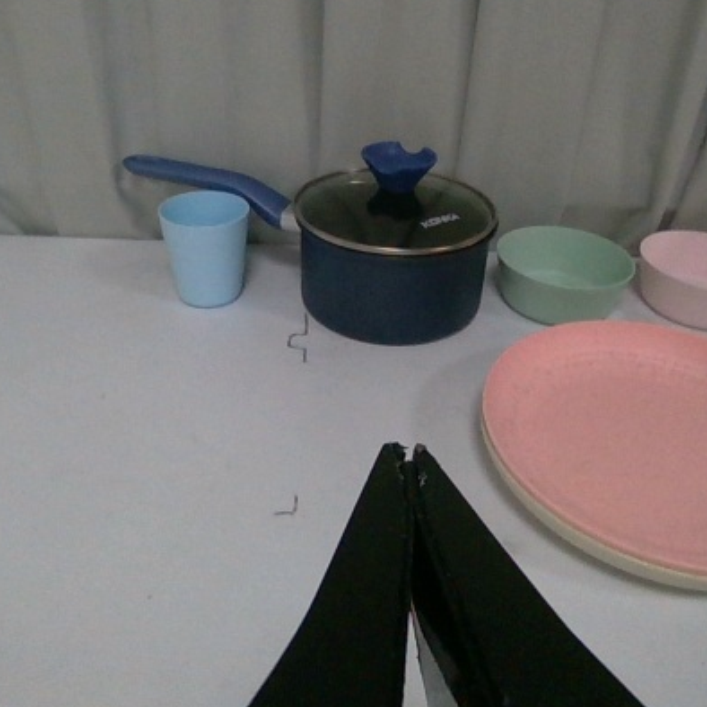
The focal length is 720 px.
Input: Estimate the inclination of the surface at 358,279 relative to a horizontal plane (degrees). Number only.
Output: 83
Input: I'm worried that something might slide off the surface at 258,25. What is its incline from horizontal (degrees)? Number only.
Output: 86
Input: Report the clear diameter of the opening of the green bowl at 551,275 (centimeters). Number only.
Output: 11.0
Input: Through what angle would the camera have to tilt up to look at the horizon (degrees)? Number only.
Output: 36
